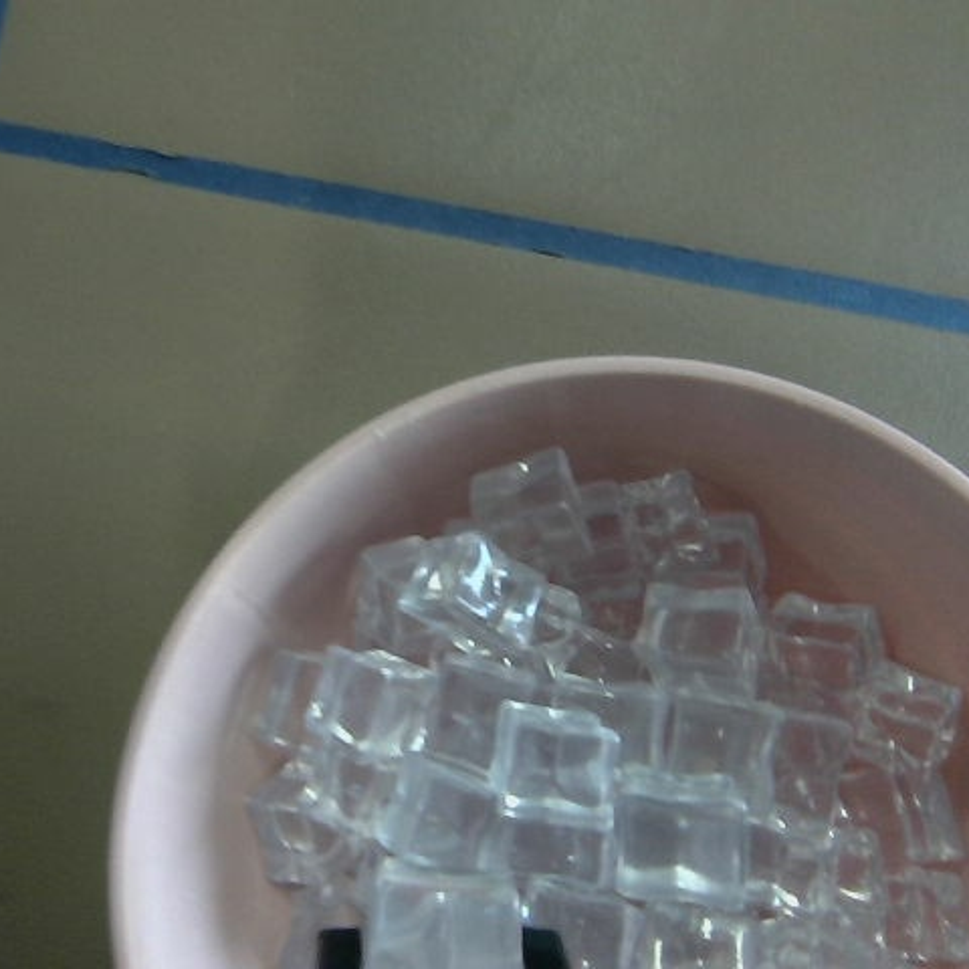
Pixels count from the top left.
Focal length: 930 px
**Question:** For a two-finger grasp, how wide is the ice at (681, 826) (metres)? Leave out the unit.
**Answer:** 0.030

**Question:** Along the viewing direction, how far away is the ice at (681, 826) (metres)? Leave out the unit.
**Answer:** 0.209

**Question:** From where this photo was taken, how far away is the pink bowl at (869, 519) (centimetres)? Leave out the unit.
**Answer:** 20.4

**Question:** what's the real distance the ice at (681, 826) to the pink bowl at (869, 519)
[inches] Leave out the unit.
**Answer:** 3.1

